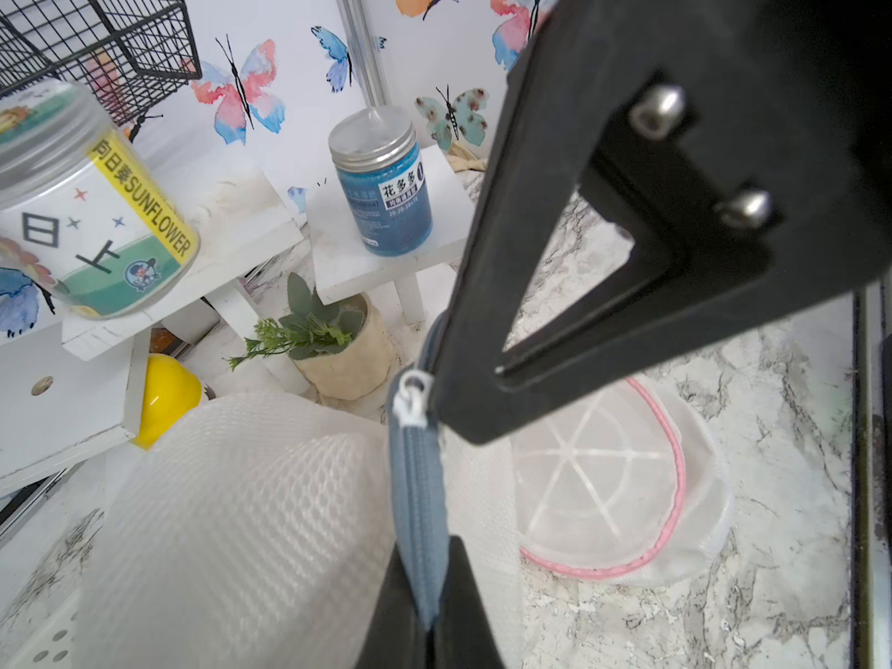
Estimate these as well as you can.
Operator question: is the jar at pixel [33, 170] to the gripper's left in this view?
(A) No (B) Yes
(B)
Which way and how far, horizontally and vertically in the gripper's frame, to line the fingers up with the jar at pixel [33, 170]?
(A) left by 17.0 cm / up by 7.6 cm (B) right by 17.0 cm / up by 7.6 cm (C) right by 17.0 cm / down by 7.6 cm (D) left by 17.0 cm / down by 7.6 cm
(A)
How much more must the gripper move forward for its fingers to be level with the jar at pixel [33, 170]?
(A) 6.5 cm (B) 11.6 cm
(B)
